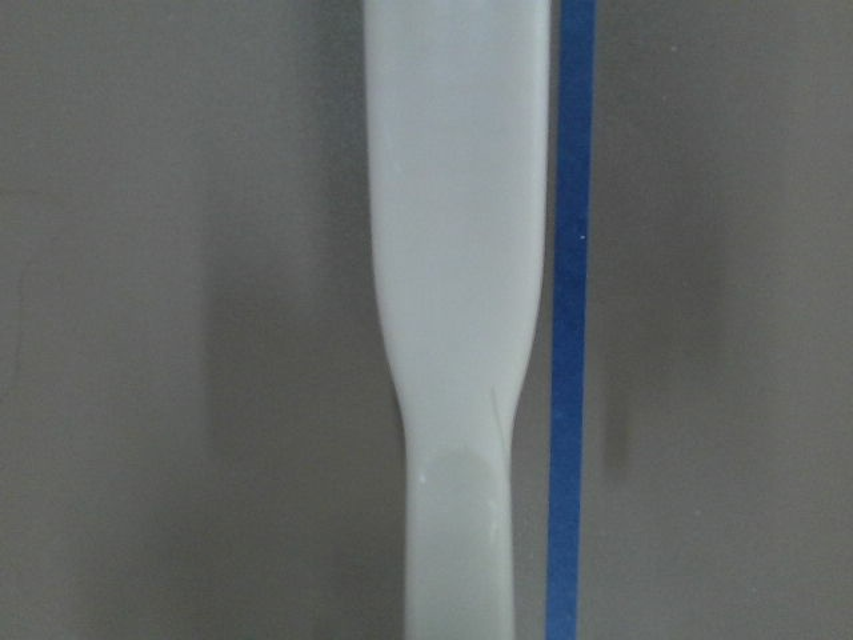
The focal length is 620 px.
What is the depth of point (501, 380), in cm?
15.2
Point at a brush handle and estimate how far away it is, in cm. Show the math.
Pixel: (453, 267)
Edges: (380, 320), (536, 320)
Apparent size = 536 − 380 = 156 px
Physical size ≈ 3.9 cm
Depth = focal length × physical size ÷ apparent size = 620 × 3.9 ÷ 156 = 15.5 cm
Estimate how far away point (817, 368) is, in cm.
19.0
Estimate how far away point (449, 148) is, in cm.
14.1
